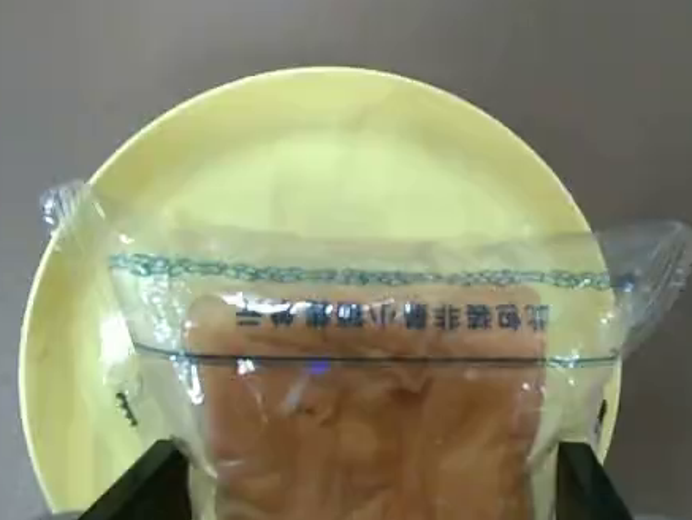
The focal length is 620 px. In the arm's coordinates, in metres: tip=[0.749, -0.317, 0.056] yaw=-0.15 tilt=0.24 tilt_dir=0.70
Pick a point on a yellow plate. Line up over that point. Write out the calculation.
Yellow plate: pixel (312, 146)
Going straight down, the gripper lands at: (377, 449)
Gap right in the picture ≈ -0.017 m
Gap up in the picture ≈ 0.087 m
Picture right, in the arm's axes = (cos(yaw), sin(yaw)) = (cos(-0.15), sin(-0.15)) = (0.989, -0.149)
Picture up, in the arm's axes = (-sin(yaw), cos(yaw)) = (0.149, 0.989)
Move = gap right * picture right + gap up * picture up = -0.017 * (0.989, -0.149) + 0.087 * (0.149, 0.989) = (-0.004, 0.089) m
New position = tip + move = (0.749, -0.317) + (-0.004, 0.089) = (0.745, -0.228) m
Distance to move = sqrt((-0.004)^2 + 0.089^2) = 0.089 m
Already lined up (within 0.02 m)? 0.089 >= 0.02, so no
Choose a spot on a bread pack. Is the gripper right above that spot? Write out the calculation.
Bread pack: pixel (369, 382)
Going straight down, the gripper lands at: (377, 449)
Gap right in the picture ≈ -0.004 m
Gap up in the picture ≈ 0.021 m
Picture right, in the arm's axes = (cos(yaw), sin(yaw)) = (cos(-0.15), sin(-0.15)) = (0.989, -0.149)
Picture up, in the arm's axes = (-sin(yaw), cos(yaw)) = (0.149, 0.989)
Move = gap right * picture right + gap up * picture up = -0.004 * (0.989, -0.149) + 0.021 * (0.149, 0.989) = (-0.001, 0.021) m
New position = tip + move = (0.749, -0.317) + (-0.001, 0.021) = (0.748, -0.296) m
Distance to move = sqrt((-0.001)^2 + 0.021^2) = 0.021 m
Lined up (within 0.02 m)? 0.021 >= 0.02, so no
